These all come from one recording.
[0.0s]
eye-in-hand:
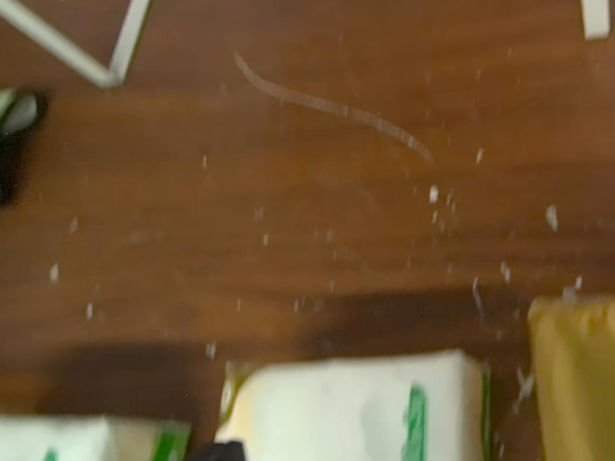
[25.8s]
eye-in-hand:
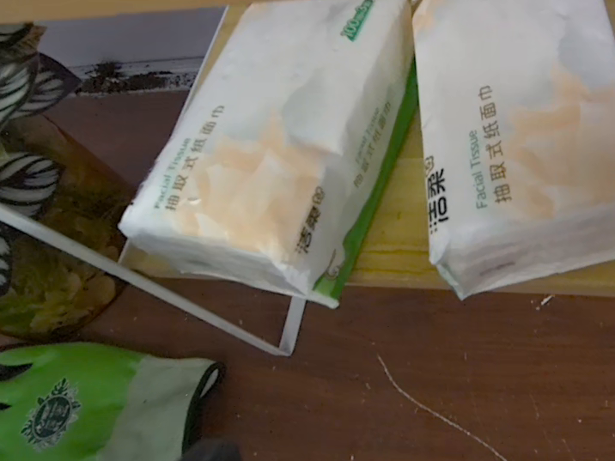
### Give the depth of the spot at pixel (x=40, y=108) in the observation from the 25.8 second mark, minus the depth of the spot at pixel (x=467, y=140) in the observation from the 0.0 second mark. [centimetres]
10.1 cm

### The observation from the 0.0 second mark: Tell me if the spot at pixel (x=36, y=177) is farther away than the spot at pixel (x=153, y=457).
yes

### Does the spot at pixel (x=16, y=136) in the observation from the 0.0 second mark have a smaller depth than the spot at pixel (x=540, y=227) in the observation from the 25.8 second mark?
no

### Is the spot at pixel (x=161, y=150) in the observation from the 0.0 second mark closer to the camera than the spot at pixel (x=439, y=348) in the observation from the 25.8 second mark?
yes

